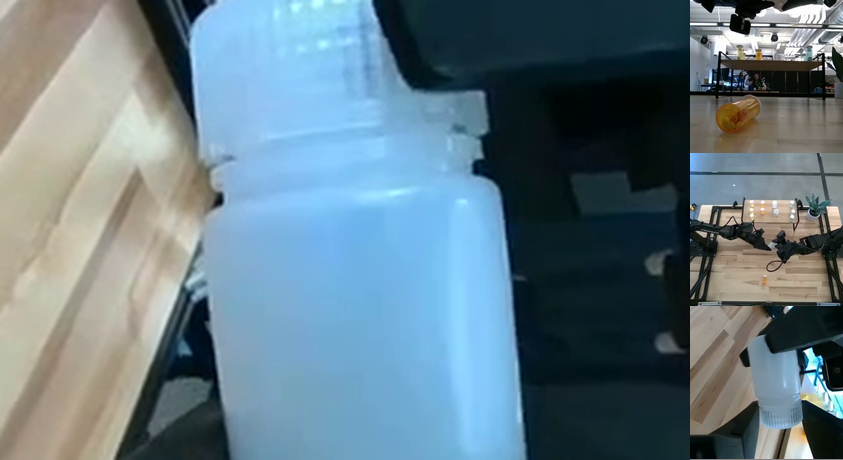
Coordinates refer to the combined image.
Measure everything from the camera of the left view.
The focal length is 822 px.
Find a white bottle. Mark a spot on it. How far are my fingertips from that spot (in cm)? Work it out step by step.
Where the fingertips would meet: pixel (384, 441), depth ≈ 11.0 cm
White bottle: pixel (365, 304), depth ≈ 8.3 cm
Forward = object depth - fingertip depth = 8.3 - 11.0 = -2.7 cm
Right of the fingertips ≈ -0.4 cm
Down from the fingertips ≈ -1.8 cm
Distance = √(forward² + right² + down²) = √((-2.7)² + (-0.4)² + (-1.8)²) = 3.3 cm
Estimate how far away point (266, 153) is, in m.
0.085
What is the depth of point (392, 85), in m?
0.082
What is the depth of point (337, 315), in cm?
8.3
